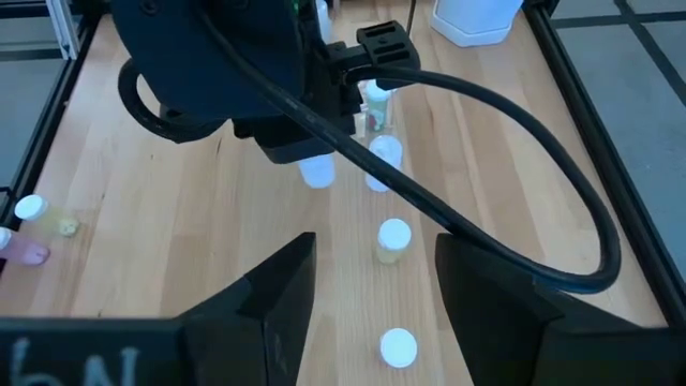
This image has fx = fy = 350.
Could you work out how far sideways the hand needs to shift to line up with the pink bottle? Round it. left 14in
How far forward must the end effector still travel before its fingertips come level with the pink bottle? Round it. about 9in
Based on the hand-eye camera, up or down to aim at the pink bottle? down
